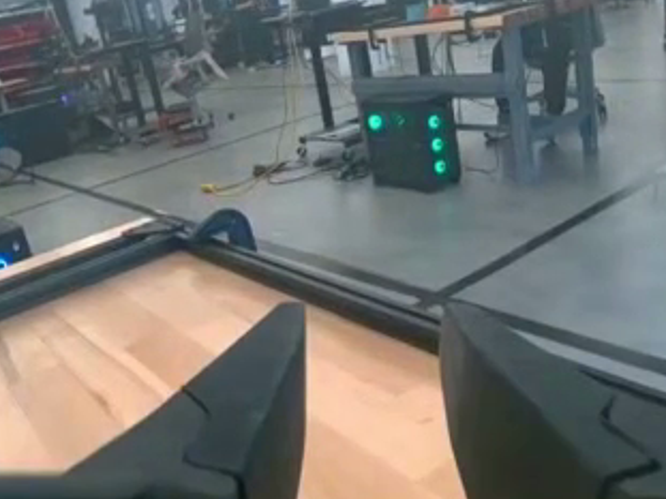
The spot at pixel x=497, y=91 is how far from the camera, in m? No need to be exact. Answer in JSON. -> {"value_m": 3.7}
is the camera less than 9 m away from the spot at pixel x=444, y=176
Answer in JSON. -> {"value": true}
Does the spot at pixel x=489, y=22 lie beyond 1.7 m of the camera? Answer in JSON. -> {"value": true}
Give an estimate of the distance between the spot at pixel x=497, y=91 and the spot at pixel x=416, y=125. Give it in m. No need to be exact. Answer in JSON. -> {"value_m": 0.5}
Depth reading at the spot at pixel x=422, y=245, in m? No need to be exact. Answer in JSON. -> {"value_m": 3.2}
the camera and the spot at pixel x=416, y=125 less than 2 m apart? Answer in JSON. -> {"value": false}
